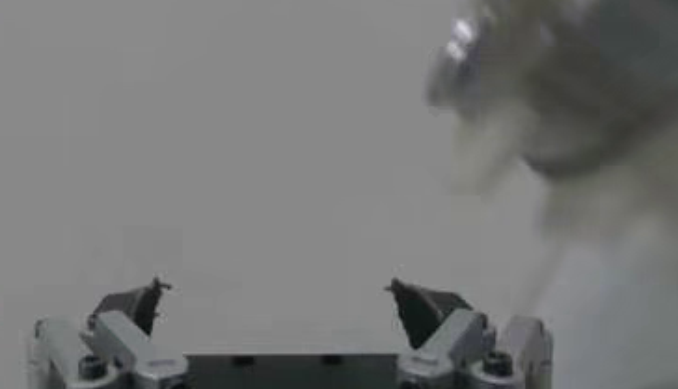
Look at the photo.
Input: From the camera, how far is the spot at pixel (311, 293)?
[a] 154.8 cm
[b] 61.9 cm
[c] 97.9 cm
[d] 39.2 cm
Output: [b]
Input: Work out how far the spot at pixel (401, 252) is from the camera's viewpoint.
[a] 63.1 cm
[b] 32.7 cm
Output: [a]
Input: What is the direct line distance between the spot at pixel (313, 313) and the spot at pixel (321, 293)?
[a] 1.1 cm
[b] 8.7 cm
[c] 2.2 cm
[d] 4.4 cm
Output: [c]
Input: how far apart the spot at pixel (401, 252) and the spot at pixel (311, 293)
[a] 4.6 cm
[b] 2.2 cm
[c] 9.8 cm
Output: [c]
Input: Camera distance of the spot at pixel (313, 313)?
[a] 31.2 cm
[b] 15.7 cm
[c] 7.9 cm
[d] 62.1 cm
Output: [d]
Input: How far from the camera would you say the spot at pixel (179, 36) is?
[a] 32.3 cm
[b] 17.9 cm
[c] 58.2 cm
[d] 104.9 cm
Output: [c]
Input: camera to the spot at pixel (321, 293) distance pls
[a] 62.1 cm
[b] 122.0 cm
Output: [a]
